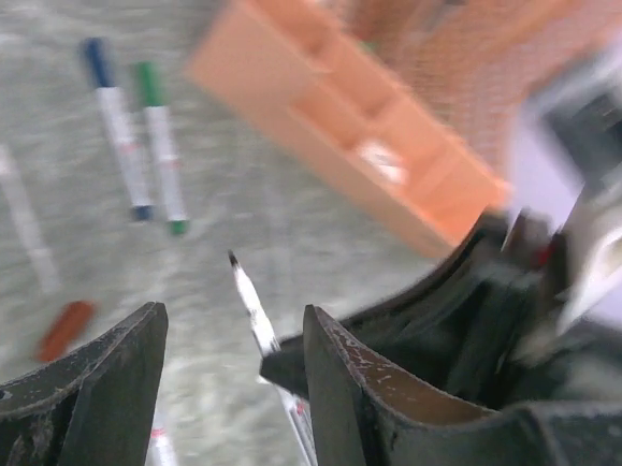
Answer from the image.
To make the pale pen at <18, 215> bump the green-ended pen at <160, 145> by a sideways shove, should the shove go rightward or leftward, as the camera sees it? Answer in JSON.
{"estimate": "rightward"}

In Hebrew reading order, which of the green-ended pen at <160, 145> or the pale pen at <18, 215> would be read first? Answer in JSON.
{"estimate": "the green-ended pen"}

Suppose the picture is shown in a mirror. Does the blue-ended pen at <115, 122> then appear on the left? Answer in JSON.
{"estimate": "no"}

